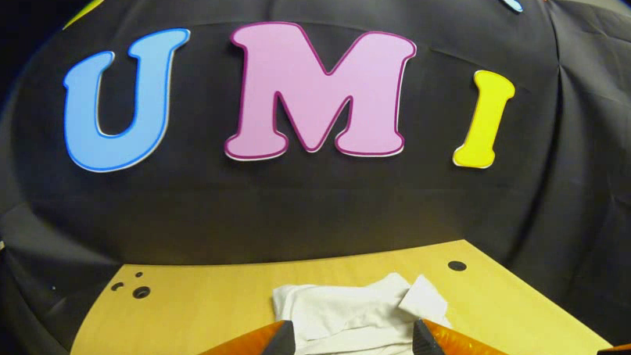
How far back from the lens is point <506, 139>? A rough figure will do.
I'd say 54 cm.
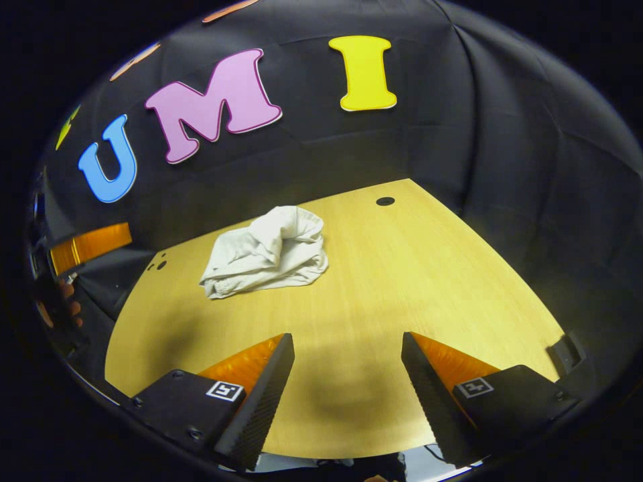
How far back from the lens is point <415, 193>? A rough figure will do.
I'd say 61 cm.
